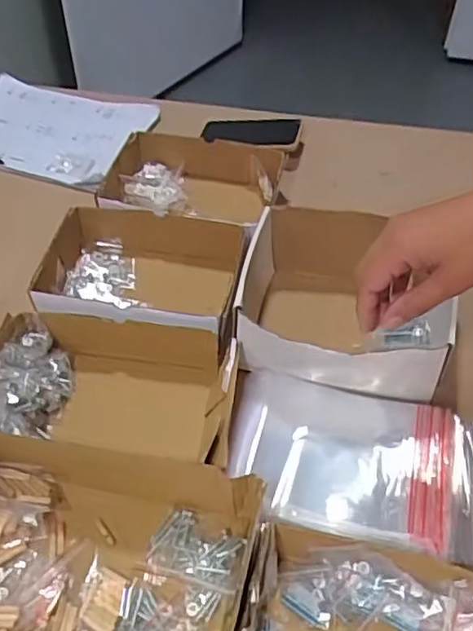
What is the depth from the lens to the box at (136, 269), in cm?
74.2
